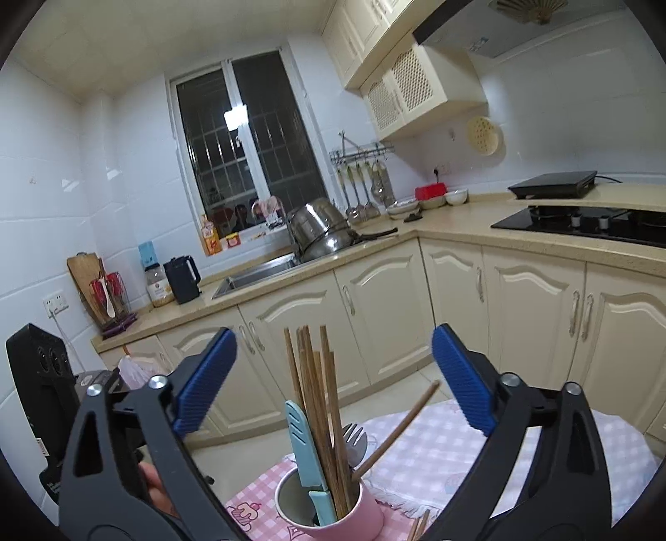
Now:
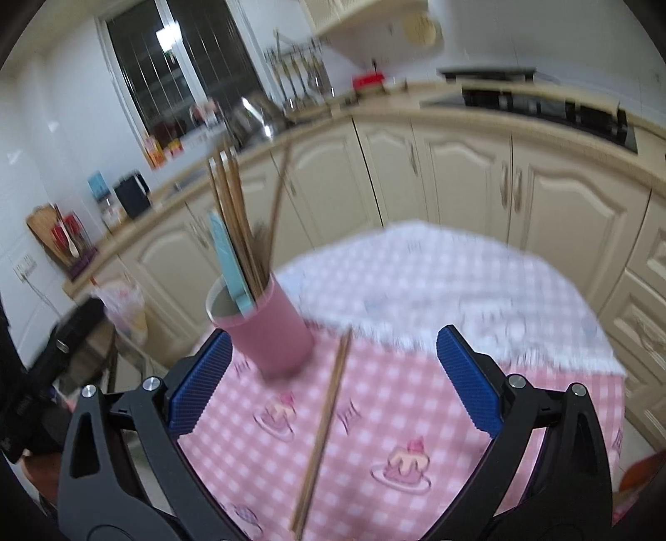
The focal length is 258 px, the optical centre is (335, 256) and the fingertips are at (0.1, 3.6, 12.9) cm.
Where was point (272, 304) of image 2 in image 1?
[358, 511]
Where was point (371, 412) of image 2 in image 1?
out of view
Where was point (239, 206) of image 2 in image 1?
[332, 411]
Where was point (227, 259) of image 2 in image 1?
[303, 449]
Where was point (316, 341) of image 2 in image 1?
[388, 522]
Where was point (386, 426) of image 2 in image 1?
out of view
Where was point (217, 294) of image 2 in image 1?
[285, 476]
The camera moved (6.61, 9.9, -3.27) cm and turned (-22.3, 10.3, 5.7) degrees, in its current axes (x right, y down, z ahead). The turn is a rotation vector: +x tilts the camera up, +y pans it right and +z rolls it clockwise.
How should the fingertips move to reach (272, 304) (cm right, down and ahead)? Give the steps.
In image 1: (358, 511)
Lens distortion: too large to triangulate
Depth by eye ~ 23.5 cm
Right of the camera ~ -5.9 cm
Down from the camera ~ 4.5 cm
From the fingertips = (right, down, depth) - fingertips = (-5.9, 4.5, 23.5) - (0.1, 3.6, 12.9) = (-6.0, 0.9, 10.6) cm
Between the fingers? no
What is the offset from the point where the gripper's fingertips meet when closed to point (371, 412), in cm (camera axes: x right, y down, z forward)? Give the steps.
In image 1: out of view, so can't triangulate
Depth by eye ~ 21.5 cm
Right of the camera ~ 3.5 cm
Down from the camera ~ 15.2 cm
From the fingertips = (right, down, depth) - fingertips = (3.5, 15.2, 21.5) - (0.1, 3.6, 12.9) = (3.4, 11.6, 8.6) cm
Between the fingers? no
